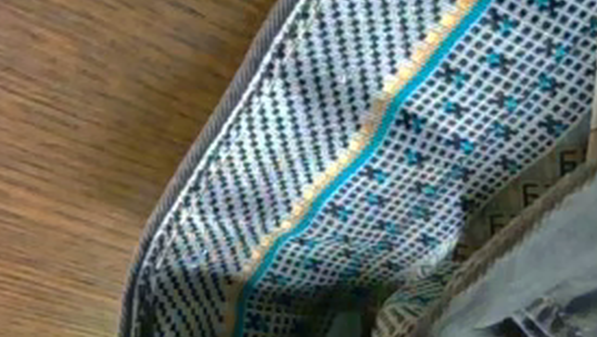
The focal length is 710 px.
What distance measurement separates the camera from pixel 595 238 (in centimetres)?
10.7

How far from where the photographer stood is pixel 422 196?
10.5cm

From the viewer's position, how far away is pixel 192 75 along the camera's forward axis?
9.7 cm

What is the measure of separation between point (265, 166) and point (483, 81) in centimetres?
3.2

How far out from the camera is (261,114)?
9.5cm

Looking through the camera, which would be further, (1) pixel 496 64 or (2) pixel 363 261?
(2) pixel 363 261

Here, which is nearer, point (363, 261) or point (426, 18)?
point (426, 18)

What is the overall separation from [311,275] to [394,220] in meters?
0.016

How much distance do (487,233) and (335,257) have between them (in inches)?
0.95

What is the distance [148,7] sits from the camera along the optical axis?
9.0cm

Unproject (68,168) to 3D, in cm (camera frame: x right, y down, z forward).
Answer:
(-3.3, 0.0, 10.9)

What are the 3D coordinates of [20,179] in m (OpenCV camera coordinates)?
(-0.041, 0.001, 0.110)

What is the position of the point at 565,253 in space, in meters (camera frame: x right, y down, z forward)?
(0.042, 0.013, 0.108)

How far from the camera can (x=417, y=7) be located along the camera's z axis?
0.086 m

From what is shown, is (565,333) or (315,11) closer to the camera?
(315,11)

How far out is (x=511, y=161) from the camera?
101 millimetres

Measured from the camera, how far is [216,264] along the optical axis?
111 millimetres

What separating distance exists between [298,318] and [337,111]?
4.0 cm

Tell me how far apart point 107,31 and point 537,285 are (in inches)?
2.99

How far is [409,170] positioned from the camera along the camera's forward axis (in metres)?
0.101
